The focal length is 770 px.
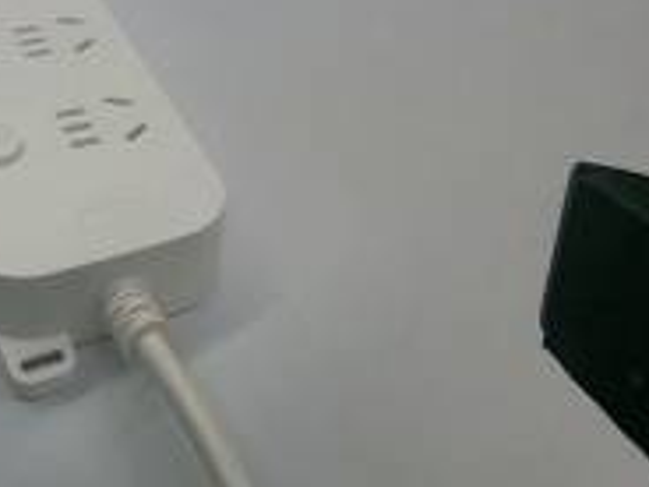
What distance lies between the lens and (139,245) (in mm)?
175

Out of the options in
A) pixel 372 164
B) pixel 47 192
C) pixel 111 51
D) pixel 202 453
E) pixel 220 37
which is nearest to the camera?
pixel 202 453

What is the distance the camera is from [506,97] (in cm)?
29.5

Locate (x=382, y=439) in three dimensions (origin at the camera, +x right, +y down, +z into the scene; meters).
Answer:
(0.013, 0.046, 0.187)

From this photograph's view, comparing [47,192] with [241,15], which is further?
[241,15]

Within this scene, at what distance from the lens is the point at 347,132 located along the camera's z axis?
10.40 inches

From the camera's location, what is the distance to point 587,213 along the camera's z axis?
98 mm

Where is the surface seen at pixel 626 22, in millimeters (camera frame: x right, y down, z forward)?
(124, -93, 349)

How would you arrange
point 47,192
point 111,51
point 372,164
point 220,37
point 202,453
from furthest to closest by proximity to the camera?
point 220,37 > point 372,164 > point 111,51 > point 47,192 > point 202,453

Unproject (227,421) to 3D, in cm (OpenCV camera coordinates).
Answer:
(-2.3, 4.2, 18.0)

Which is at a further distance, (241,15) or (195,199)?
(241,15)

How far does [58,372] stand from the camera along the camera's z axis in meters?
0.173

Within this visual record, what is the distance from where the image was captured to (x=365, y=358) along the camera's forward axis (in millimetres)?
202

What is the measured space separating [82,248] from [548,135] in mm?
177

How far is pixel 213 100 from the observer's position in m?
0.262

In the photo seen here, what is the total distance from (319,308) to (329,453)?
0.139ft

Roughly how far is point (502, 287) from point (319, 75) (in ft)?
0.344

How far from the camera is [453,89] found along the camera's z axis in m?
0.292

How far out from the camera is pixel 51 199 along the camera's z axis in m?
0.179

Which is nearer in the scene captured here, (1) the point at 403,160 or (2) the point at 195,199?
(2) the point at 195,199

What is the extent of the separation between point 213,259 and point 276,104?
0.293 feet

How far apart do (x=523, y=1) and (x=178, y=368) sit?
0.252m

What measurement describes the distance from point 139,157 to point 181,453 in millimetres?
75
